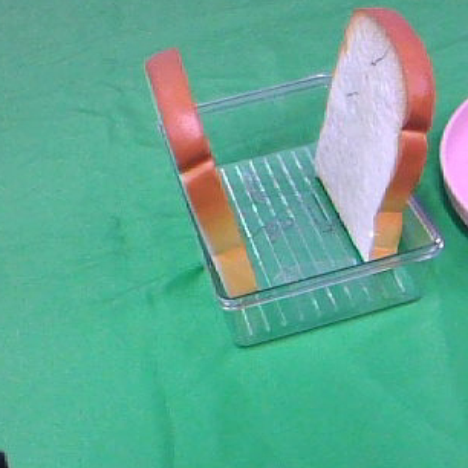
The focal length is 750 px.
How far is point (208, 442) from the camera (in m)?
0.412
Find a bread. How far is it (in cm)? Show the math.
Pixel: (369, 159)
Edge pixels: (352, 239), (402, 17)
Apparent size = sqrt((402 - 352)**2 + (239 - 17)**2) = 228 px
Physical size ~ 13.9 cm
Depth = focal length * physical size / apparent size = 750 * 13.9 / 228 = 45.7 cm
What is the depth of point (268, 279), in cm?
48.5
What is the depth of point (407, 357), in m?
0.438
